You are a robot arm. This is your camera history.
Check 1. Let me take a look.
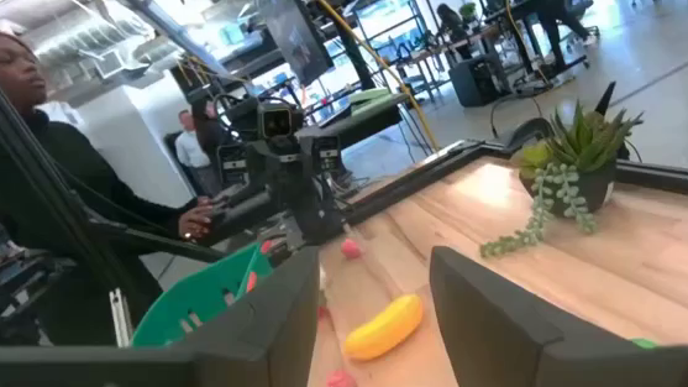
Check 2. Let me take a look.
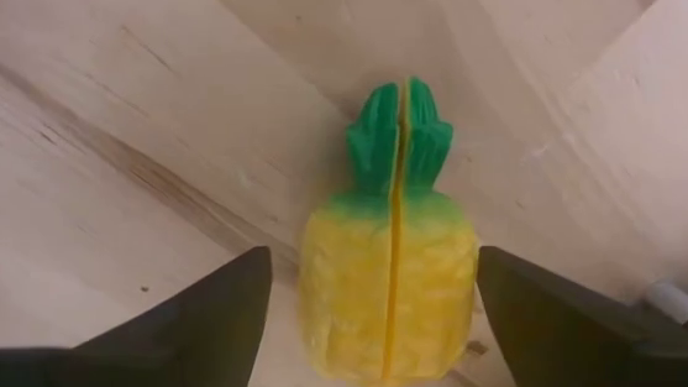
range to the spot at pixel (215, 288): 0.08 m.
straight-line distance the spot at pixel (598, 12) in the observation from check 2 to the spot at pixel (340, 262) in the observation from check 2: 0.11 m.
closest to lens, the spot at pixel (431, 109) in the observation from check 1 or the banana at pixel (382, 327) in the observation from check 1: The banana at pixel (382, 327) in the observation from check 1.
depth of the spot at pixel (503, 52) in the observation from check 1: 4.11 m.
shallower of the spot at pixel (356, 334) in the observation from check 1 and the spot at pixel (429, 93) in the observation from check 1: The spot at pixel (356, 334) in the observation from check 1.
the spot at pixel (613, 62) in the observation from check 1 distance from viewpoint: 3.73 m.
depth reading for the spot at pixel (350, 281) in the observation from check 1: 0.57 m.
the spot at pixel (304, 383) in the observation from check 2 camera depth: 0.16 m.
